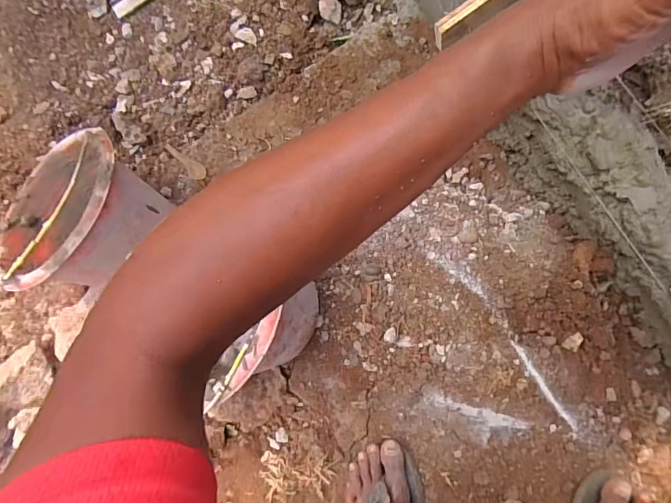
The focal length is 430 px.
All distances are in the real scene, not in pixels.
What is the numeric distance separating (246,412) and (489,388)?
1.268ft

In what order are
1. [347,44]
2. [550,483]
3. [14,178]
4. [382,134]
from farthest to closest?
1. [14,178]
2. [347,44]
3. [550,483]
4. [382,134]

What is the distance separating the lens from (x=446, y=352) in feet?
2.135

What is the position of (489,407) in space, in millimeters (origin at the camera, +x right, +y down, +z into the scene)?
(226, 226, 628)

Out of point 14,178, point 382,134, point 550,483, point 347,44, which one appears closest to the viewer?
point 382,134

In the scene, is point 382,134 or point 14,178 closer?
point 382,134

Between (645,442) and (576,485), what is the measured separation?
108 mm

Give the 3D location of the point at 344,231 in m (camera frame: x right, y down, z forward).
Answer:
(0.005, -0.011, 0.225)

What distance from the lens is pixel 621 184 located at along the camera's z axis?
584 mm

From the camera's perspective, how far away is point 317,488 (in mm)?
679

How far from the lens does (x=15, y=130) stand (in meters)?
0.941

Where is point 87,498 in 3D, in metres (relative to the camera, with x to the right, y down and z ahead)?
(-0.085, 0.085, 0.157)

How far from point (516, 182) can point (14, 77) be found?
105.2 centimetres

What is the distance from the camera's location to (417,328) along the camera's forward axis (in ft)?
2.177

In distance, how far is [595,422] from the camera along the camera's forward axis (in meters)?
0.598

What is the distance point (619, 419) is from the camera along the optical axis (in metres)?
0.579

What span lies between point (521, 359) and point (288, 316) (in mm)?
344

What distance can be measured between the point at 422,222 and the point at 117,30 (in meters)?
0.779

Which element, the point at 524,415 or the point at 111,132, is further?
the point at 111,132

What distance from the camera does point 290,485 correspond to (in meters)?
0.704

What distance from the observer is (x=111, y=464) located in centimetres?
16.6

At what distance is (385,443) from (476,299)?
0.252m
